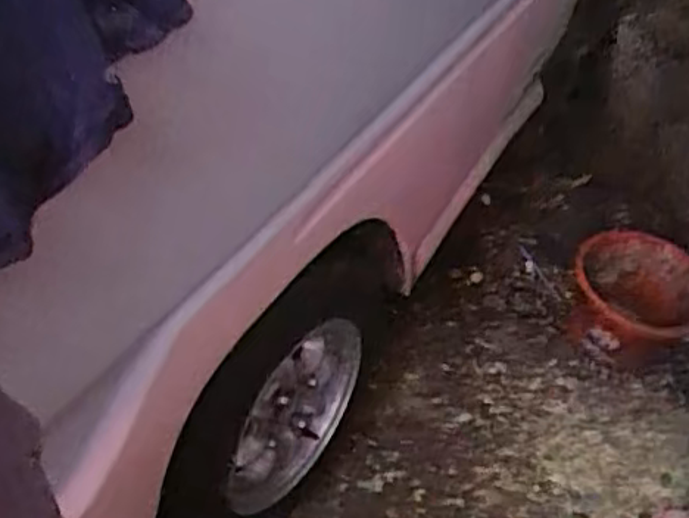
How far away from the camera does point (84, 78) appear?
1.940ft

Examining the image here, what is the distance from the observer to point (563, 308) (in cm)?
175.3

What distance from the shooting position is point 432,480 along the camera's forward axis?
152.6cm

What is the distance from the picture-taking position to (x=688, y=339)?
1715mm

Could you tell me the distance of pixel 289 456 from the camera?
1.319m

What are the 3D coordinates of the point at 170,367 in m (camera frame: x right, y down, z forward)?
(-0.232, 0.144, 1.113)

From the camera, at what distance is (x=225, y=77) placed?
2.856 feet

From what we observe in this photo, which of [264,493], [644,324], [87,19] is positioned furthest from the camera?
[644,324]

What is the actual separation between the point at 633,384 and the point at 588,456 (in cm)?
20.6

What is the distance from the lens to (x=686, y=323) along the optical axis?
171.0 cm

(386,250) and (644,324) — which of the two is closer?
(386,250)

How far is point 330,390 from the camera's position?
136.2 cm

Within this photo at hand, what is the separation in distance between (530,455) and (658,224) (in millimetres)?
777

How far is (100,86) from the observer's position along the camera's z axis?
1.965 ft

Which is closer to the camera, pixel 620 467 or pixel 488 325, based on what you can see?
pixel 620 467

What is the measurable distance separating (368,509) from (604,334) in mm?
600

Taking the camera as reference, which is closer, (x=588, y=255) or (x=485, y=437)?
(x=485, y=437)

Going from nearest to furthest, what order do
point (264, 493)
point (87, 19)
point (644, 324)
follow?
point (87, 19)
point (264, 493)
point (644, 324)

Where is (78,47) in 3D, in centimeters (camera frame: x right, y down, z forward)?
(-18.5, -14.7, 58.4)

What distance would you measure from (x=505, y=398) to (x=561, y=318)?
21.9cm

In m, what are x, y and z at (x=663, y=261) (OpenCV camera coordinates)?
(0.655, 0.005, 1.730)

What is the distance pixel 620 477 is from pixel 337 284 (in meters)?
0.625

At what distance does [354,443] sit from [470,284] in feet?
1.453
